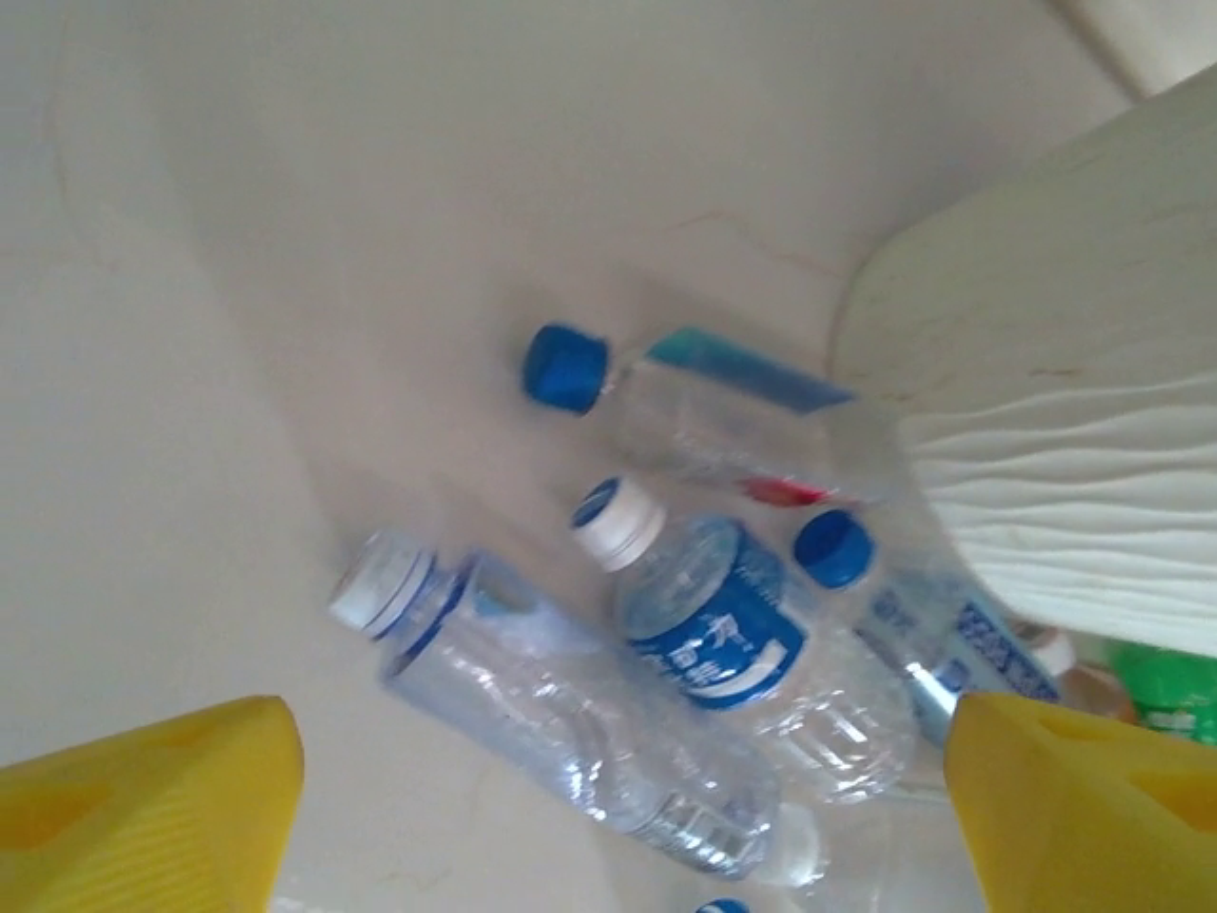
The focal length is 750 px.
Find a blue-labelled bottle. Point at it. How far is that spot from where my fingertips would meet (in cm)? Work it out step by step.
Where the fingertips would meet: pixel (622, 733), depth ≈ 9.4 cm
Blue-labelled bottle: pixel (483, 655), depth ≈ 23.6 cm
Ahead = object depth - fingertip depth = 23.6 - 9.4 = 14.2 cm
Right of the fingertips ≈ -4.1 cm
Down from the fingertips ≈ 2.8 cm
Distance = sqrt(ahead^2 + right^2 + down^2) = sqrt(14.2^2 + (-4.1)^2 + 2.8^2) = 15.0 cm
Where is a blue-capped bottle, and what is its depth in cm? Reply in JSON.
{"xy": [695, 407], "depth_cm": 27.6}
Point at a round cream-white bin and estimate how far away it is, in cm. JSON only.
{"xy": [1033, 328], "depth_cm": 27.0}
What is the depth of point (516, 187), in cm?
30.3
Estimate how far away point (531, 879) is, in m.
0.280
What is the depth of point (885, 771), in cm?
28.5
